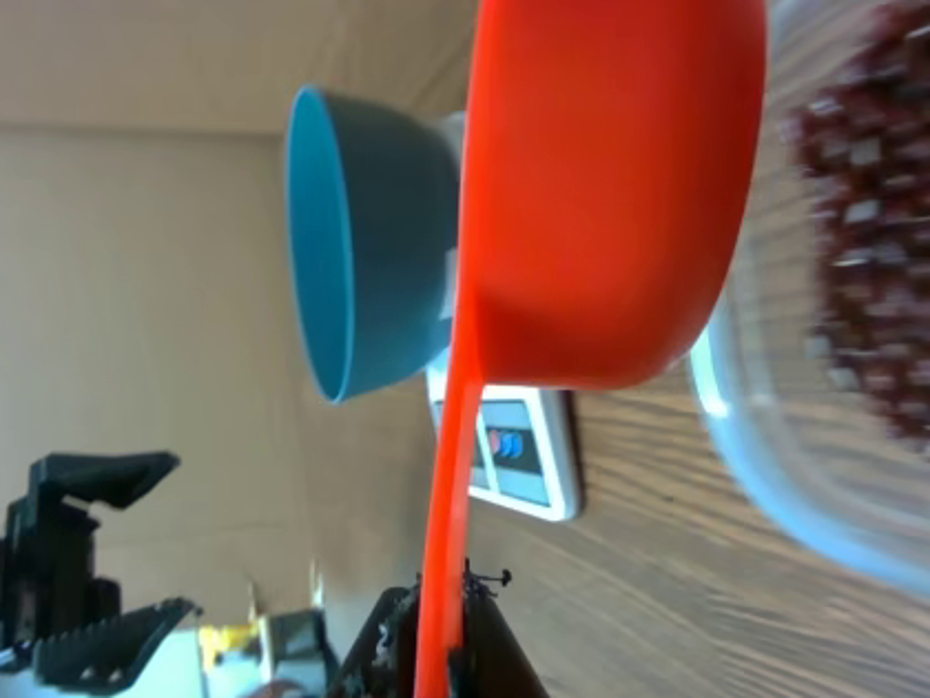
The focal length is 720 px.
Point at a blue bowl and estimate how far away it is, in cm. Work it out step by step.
Location: (375, 176)
Endpoints: (372, 105), (372, 388)
Apparent size = 388 − 105 = 283 px
True size ≈ 13.6 cm
Distance from the camera = focal length × true size / apparent size = 720 × 13.6 / 283 = 34.6 cm
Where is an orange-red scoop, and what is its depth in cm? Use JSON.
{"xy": [621, 54], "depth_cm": 8.6}
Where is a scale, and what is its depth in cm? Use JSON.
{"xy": [521, 464], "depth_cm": 37.2}
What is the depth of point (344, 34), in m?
0.71
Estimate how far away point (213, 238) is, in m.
1.09
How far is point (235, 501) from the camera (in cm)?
113.4
